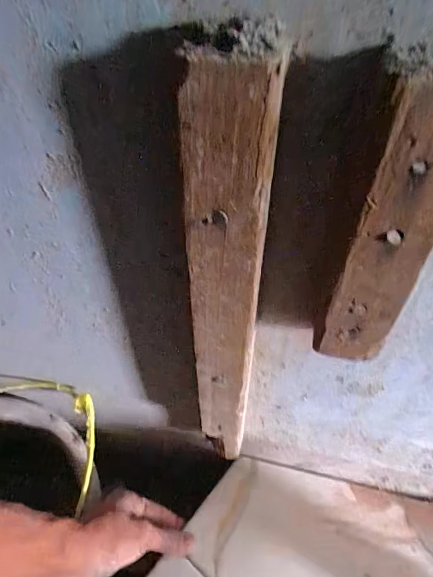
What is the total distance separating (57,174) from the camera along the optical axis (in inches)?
7.97

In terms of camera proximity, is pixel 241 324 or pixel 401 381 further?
pixel 401 381

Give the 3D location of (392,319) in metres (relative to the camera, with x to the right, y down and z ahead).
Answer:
(0.086, 0.015, 0.187)

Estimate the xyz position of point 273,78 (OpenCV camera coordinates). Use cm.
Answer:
(1.9, -6.9, 12.4)

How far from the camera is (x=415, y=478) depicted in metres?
0.366

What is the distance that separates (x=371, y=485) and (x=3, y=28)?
46.9 cm

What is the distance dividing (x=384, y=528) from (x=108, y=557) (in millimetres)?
263

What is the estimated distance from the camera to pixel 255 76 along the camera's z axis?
0.121 meters

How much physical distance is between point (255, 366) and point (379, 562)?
0.785 ft

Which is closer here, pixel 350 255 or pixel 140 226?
pixel 350 255

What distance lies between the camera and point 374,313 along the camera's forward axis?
18.7 centimetres

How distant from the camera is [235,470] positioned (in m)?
0.407

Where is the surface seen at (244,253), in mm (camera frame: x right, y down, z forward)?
(13, -16, 178)

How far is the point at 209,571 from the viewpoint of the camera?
0.355 meters

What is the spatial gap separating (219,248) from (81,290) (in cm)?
13.9

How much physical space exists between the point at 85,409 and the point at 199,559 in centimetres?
17.9

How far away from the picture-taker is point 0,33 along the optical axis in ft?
0.510

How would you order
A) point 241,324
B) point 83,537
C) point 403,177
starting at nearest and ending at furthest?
point 403,177 < point 241,324 < point 83,537

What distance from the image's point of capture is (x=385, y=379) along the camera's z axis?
0.264 metres

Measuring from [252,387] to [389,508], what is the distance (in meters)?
0.214

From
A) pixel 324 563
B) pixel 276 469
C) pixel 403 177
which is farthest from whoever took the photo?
pixel 276 469

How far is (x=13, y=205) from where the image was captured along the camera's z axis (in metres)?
0.225

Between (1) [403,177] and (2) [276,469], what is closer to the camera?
(1) [403,177]
